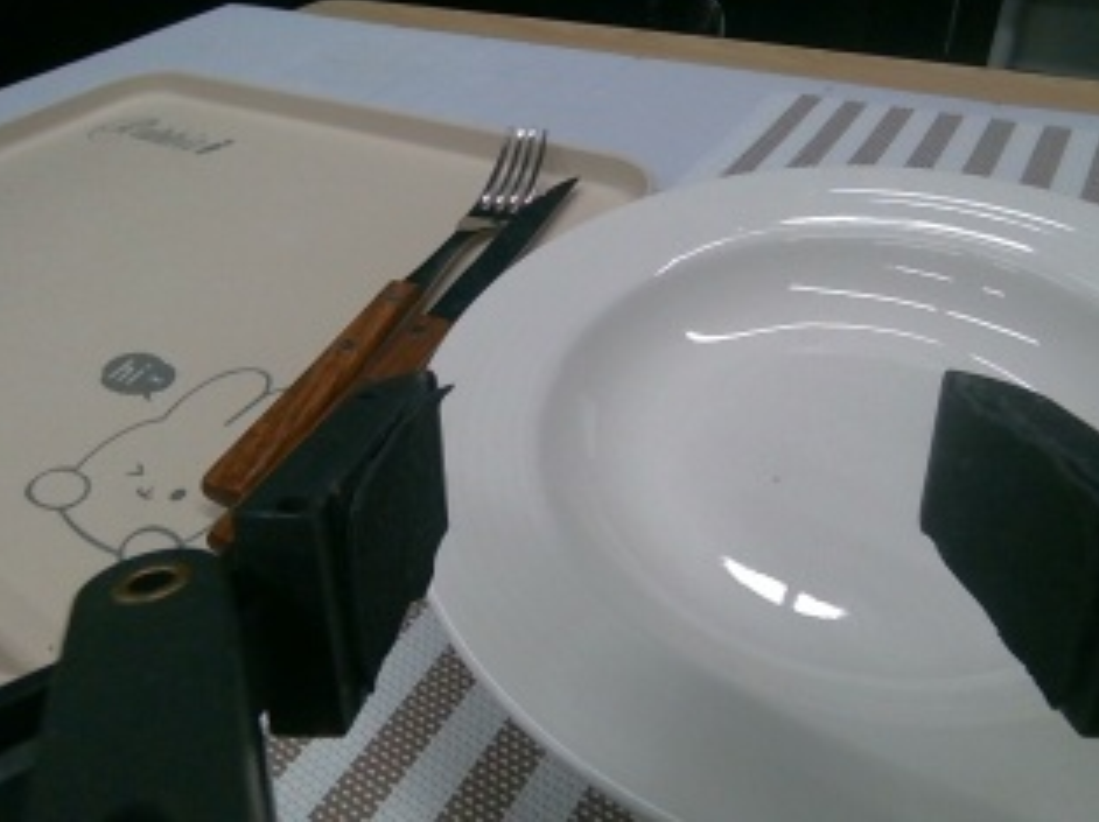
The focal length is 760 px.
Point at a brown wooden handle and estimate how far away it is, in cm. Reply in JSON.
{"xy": [302, 404], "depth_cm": 22.1}
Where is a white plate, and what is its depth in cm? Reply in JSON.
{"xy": [715, 620], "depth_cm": 16.0}
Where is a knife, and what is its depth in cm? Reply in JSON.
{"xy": [376, 351], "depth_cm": 23.9}
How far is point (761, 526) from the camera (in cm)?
18.0
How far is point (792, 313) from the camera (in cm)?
23.0
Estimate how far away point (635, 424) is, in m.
0.203
